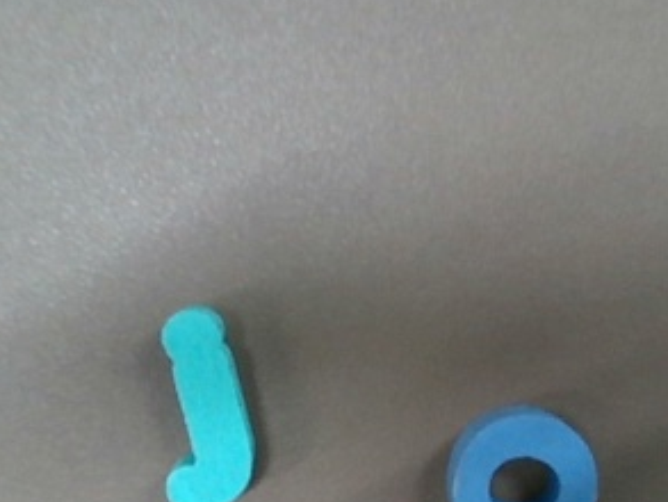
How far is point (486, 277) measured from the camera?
5.97 inches

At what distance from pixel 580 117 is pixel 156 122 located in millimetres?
71

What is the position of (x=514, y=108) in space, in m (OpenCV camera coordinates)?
(0.030, -0.023, 0.152)

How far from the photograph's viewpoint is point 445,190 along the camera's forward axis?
151 millimetres

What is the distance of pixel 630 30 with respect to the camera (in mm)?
153

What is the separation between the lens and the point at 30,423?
148mm

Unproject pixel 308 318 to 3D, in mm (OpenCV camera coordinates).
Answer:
(-4, 12, 150)

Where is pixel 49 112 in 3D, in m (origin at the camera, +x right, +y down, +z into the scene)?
(-0.047, -0.022, 0.149)

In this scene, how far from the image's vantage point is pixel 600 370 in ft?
0.501

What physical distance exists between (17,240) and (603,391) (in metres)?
0.103

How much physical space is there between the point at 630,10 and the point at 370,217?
0.181 feet

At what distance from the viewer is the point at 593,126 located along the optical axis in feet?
0.501

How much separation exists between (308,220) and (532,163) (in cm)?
3.9

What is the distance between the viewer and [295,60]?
15.1 cm

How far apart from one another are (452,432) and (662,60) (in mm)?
72

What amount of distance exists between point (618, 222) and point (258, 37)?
68mm

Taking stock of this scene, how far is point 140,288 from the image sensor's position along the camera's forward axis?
0.149m

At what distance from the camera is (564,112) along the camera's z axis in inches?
6.00
